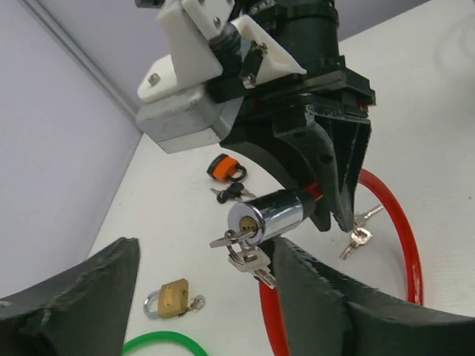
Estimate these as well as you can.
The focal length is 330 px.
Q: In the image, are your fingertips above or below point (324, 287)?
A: Above
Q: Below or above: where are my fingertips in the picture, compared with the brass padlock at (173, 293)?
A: Above
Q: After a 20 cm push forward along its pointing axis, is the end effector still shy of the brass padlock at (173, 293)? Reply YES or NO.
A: NO
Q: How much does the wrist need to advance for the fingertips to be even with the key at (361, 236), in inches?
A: 5 in
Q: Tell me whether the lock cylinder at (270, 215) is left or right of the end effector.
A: Right
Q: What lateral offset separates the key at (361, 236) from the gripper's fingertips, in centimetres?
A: 17 cm to the right
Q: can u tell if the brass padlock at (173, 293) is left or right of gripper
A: Left
